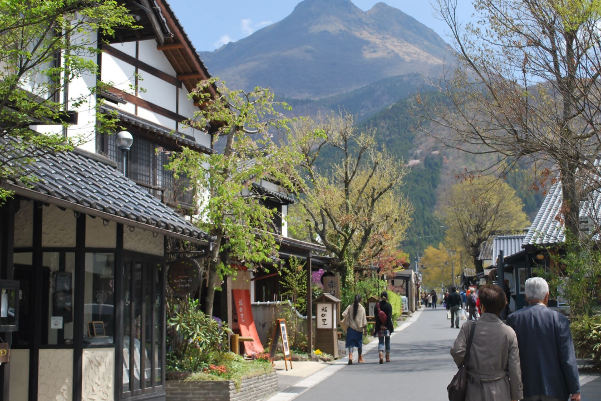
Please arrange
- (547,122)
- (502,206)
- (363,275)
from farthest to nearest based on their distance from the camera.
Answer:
(502,206) > (363,275) > (547,122)

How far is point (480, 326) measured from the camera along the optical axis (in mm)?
6406

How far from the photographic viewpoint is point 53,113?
7.14 metres

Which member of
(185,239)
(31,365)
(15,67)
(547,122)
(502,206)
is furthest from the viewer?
(502,206)

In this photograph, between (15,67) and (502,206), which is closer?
(15,67)

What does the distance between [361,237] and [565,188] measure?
15930 mm

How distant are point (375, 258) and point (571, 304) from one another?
66.0 ft

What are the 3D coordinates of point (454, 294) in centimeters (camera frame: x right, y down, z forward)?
(695, 423, 2991)

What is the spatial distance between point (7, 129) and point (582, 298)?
14432 millimetres

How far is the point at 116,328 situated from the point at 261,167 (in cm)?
462

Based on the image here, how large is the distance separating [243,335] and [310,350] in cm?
279

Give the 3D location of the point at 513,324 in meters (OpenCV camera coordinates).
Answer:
(2.12, 1.23, 6.57)

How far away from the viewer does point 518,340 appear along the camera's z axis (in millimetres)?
6488

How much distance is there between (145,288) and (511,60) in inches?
376

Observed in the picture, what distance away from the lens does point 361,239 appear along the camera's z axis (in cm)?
3116

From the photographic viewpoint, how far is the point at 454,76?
1670 centimetres

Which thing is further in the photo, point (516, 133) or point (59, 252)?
point (516, 133)

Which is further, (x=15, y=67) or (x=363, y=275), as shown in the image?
(x=363, y=275)

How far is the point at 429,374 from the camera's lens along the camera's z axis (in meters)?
15.2

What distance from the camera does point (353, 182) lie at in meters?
37.4

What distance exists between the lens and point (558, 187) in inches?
1070

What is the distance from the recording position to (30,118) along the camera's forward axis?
720 cm

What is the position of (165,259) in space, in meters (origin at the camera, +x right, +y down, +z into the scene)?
(-2.42, 1.05, 11.89)
